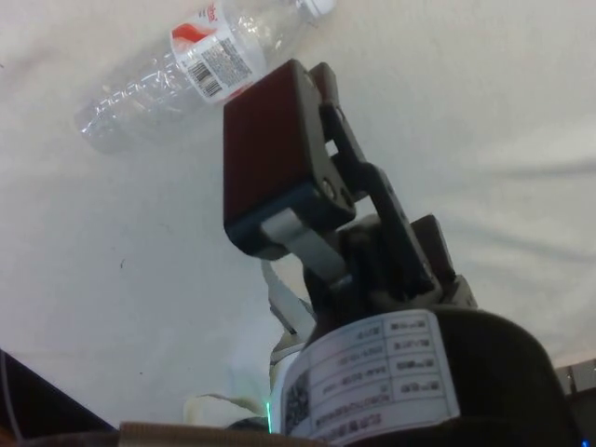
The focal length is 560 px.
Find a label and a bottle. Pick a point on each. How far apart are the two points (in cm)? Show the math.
Label: pixel (218, 67), depth ≈ 42.9 cm
Bottle: pixel (235, 41), depth ≈ 41.6 cm
Gap in the image plane ≈ 2.1 cm
Depth gap = 42.9 − 41.6 = 1.3 cm
Straight-line distance = √(gap in the image plane² + depth gap²) = √(2.1² + 1.3²) = 2.5 cm
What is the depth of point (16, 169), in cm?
55.1
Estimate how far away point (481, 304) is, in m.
0.73
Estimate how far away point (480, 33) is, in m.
0.48
